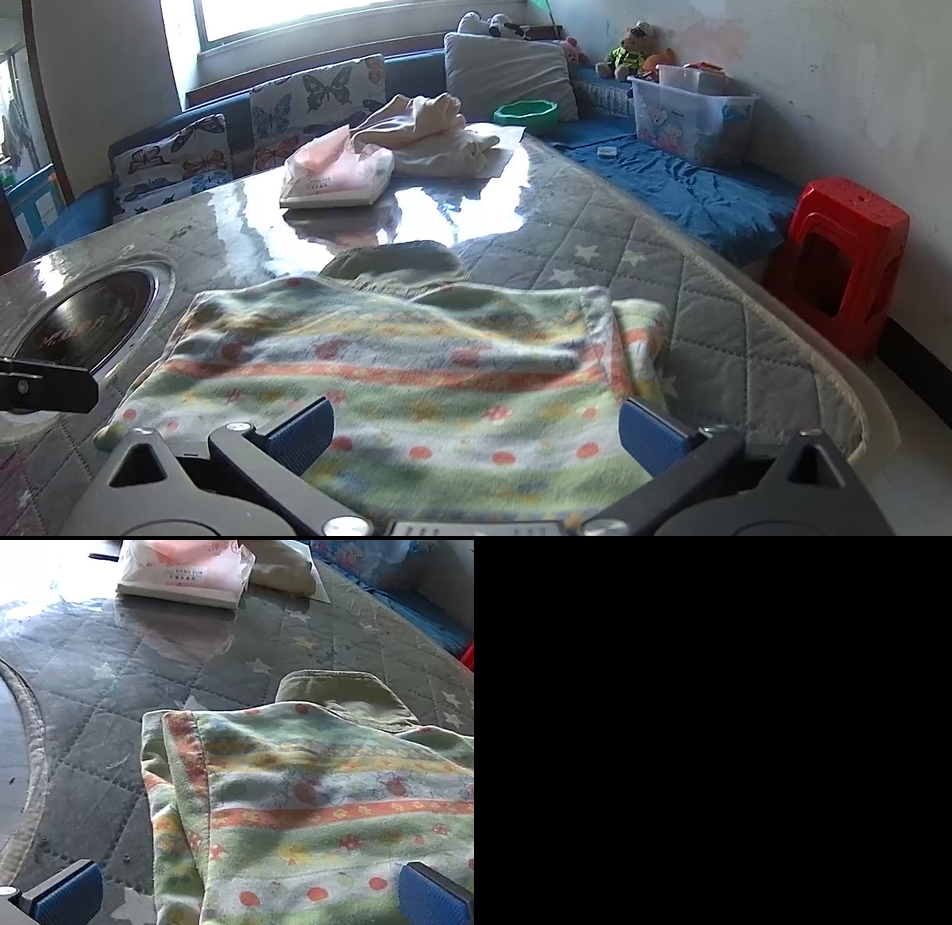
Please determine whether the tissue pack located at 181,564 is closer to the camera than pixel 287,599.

Yes

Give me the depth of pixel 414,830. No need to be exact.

246 mm

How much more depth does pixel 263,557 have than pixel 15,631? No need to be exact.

187 mm

